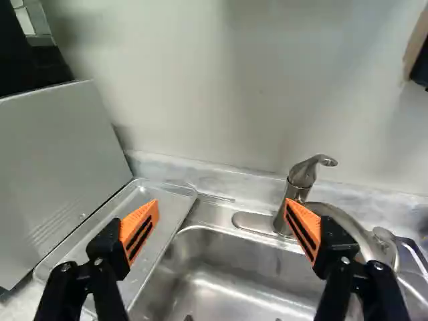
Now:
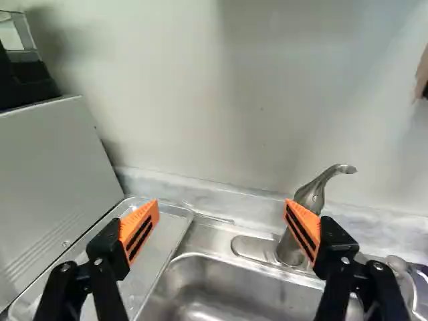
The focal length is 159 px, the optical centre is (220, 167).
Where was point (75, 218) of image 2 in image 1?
[90, 194]
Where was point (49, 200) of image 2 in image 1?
[67, 175]
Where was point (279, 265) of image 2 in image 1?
[276, 235]
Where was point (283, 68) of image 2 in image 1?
[282, 53]
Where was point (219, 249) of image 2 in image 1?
[221, 222]
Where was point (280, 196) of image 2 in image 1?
[277, 176]
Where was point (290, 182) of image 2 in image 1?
[287, 163]
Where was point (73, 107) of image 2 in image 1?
[87, 90]
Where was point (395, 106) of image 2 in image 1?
[383, 89]
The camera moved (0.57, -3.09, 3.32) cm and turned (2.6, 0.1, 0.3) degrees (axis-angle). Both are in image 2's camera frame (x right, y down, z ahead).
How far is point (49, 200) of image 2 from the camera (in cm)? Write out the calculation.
Match in image 1: (67, 175)
Lens distortion: too large to triangulate
Depth ≈ 30.8 cm
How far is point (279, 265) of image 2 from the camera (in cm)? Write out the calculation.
Match in image 1: (276, 235)
Lens distortion: small
With the camera's turn undone = (276, 235) rotated by (-2.6, -0.1, -0.3) degrees = (277, 243)
Disparity in y = 243 − 265 = -22 px
Pixels from centre = 243 − 167 = 76 px
Depth = (focal length × move down − pixels from centre × move ahead) ÷ disparity = (159 × (-3.09) − 76 × 3.32) ÷ (-22) = (-491.31 − 252.32) ÷ (-22) = -743.63 ÷ (-22) = 33.8 cm
